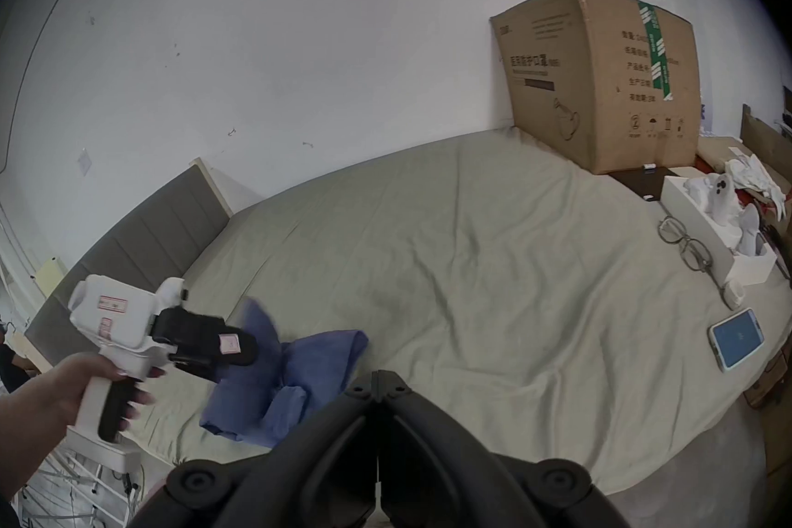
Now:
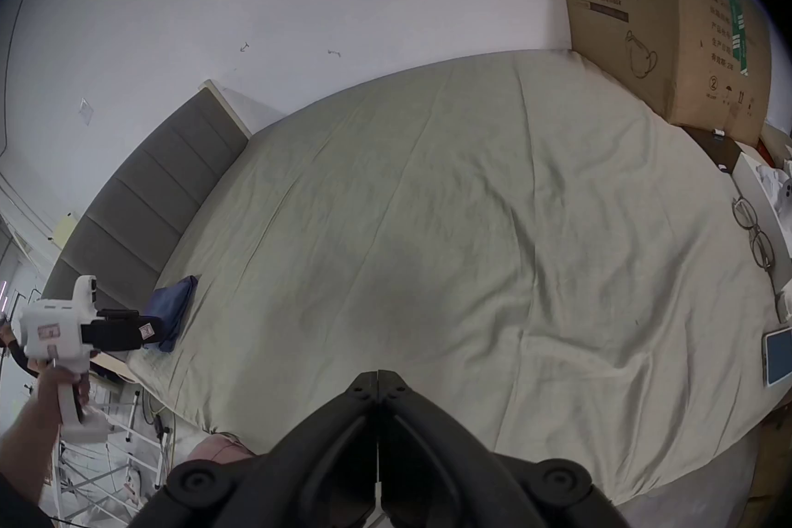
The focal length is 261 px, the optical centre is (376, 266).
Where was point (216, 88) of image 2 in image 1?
[204, 166]
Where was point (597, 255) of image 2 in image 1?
[504, 300]
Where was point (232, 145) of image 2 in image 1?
[215, 222]
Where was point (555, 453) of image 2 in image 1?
hidden
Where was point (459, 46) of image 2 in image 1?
[413, 135]
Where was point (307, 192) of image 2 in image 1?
[276, 268]
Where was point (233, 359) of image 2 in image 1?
[207, 401]
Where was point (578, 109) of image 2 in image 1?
[505, 181]
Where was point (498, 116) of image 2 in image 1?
[434, 199]
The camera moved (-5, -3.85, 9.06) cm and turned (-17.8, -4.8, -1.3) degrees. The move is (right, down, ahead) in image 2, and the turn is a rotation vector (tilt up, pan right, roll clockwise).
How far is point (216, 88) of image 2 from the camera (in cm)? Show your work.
In image 1: (204, 166)
Lens distortion: too large to triangulate
Depth ~ 90.5 cm
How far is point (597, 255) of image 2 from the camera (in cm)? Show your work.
In image 1: (504, 300)
Lens distortion: too large to triangulate
Depth ~ 24.0 cm
